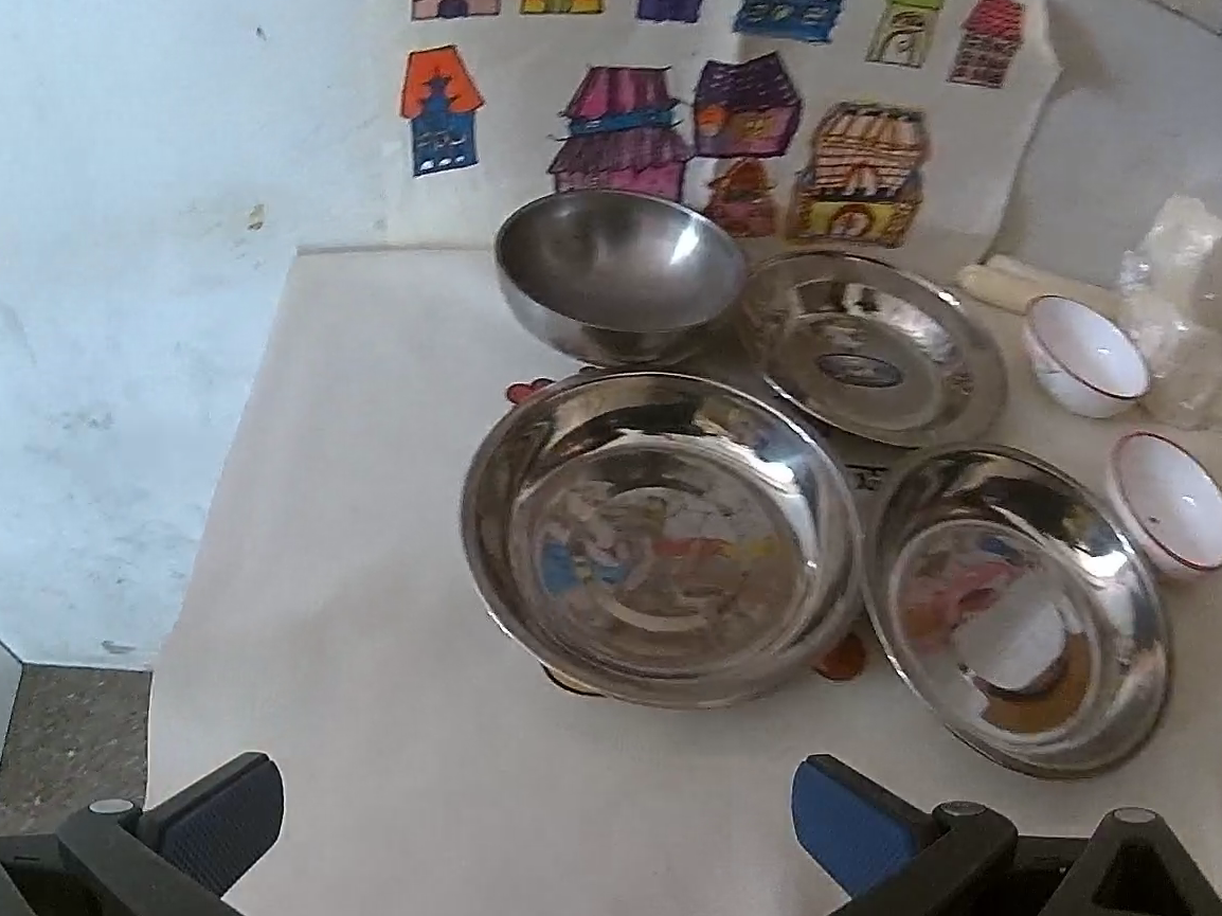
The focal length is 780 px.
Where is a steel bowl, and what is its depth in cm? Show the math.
Pixel: (661, 533)
Opposite edges: (464, 539), (857, 539)
Apparent span = 857 - 464 = 393 px
Real span ≈ 16.0 cm
Distance = focal length × real span / apparent span = 780 × 16.0 / 393 = 31.8 cm
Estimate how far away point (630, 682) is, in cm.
28.0
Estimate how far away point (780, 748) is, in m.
0.284
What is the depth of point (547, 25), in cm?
32.7
